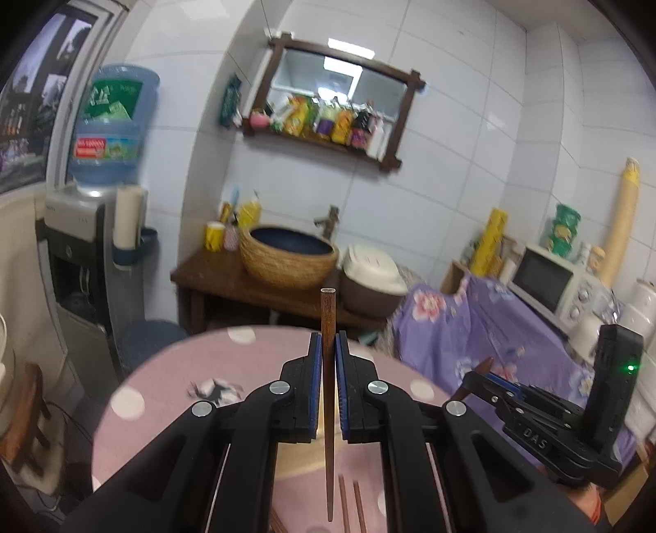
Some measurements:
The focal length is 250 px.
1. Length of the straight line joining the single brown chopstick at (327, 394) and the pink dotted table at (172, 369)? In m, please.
0.446
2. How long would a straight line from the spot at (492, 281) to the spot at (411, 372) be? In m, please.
0.699
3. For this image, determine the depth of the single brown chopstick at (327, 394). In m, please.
0.121
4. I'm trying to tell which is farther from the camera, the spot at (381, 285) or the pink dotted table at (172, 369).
spot at (381, 285)
